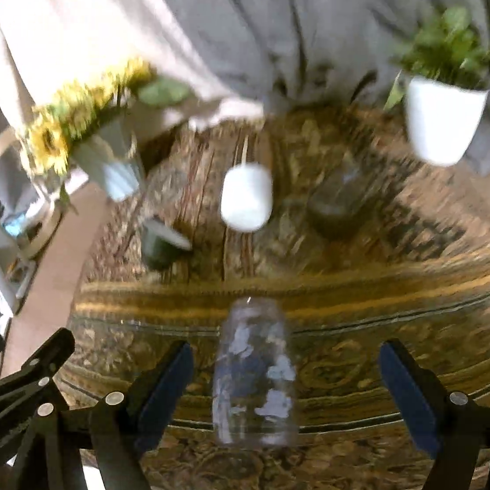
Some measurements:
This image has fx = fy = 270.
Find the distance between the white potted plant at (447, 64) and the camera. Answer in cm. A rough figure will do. 26 centimetres
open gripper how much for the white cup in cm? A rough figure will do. 7 centimetres
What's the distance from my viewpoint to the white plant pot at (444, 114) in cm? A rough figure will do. 30 centimetres
